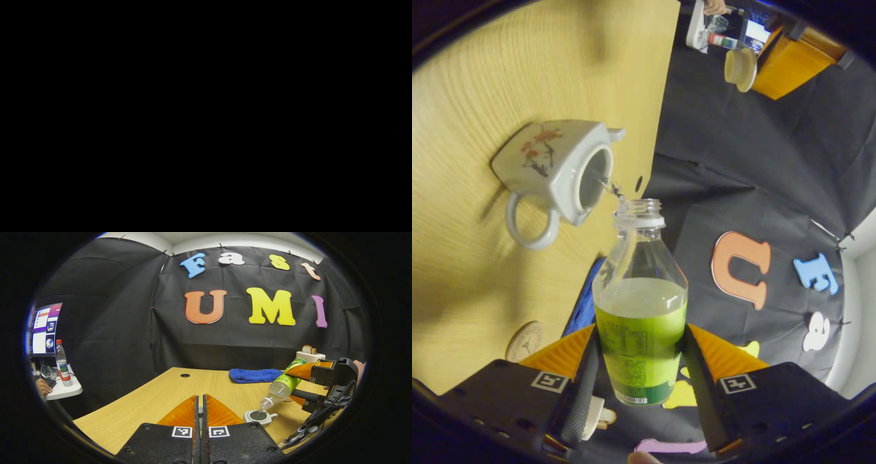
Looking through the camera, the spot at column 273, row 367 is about 62.8 centimeters away.
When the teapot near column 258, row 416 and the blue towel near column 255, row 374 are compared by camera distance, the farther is the blue towel.
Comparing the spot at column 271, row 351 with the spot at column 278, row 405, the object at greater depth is the spot at column 271, row 351.
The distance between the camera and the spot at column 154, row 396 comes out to 32.7 centimeters.
